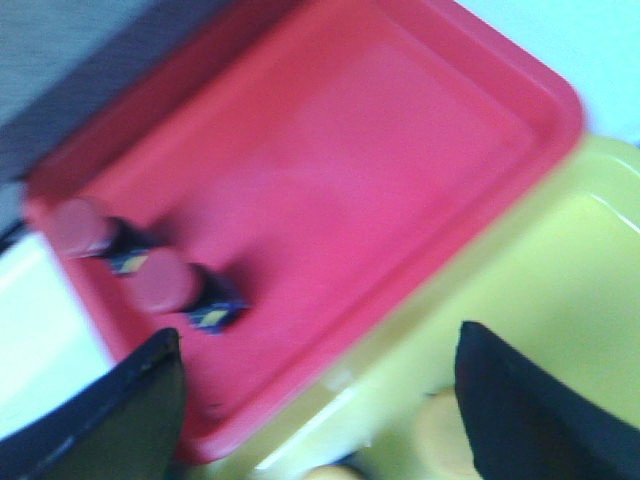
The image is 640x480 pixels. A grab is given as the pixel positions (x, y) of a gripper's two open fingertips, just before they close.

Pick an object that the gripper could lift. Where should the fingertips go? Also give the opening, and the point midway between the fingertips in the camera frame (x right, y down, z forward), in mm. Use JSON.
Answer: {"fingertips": [[166, 339], [208, 247]], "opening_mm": 59, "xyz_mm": [-76, 38, 293]}

